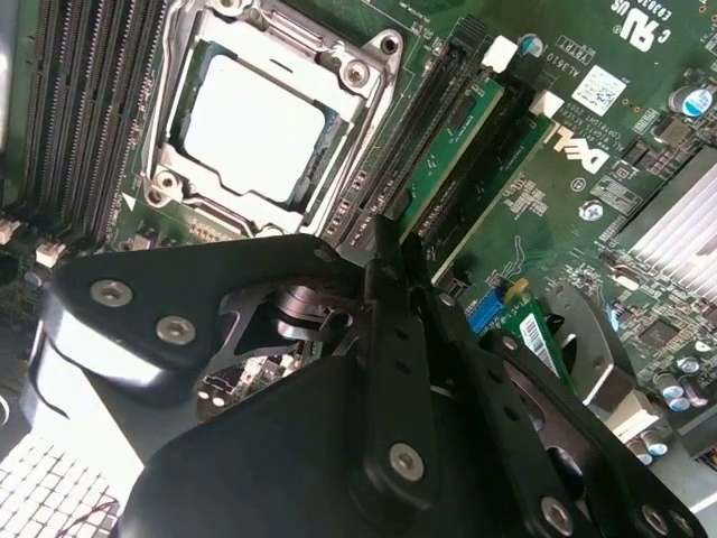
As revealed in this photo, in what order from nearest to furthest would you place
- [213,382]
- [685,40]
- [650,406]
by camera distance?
[685,40] → [650,406] → [213,382]

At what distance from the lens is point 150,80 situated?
0.158 m

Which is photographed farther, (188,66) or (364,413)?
(188,66)

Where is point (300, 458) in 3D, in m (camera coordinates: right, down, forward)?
(-0.008, 0.029, 0.066)

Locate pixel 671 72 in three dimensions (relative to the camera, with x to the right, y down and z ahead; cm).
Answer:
(9.9, -6.1, 13.9)

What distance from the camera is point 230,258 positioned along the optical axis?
0.099m

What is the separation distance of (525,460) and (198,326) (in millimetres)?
61

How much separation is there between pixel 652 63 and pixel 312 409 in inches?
5.81

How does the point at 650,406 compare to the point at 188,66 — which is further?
the point at 650,406

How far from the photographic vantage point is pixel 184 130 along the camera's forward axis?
0.163m

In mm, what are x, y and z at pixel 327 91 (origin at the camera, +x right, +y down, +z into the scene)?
(-10, -58, 148)

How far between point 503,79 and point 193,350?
12.4cm

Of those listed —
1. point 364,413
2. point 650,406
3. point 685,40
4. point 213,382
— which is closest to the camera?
point 364,413

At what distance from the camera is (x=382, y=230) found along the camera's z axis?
0.503ft

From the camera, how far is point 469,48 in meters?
0.140

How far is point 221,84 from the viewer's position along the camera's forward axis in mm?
151

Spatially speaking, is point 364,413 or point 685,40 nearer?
point 364,413

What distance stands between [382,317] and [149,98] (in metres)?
0.127

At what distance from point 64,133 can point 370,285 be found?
13.9 cm

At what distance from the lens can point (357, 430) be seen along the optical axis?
7.0 centimetres

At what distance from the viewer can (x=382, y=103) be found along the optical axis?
151mm

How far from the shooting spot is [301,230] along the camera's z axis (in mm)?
177
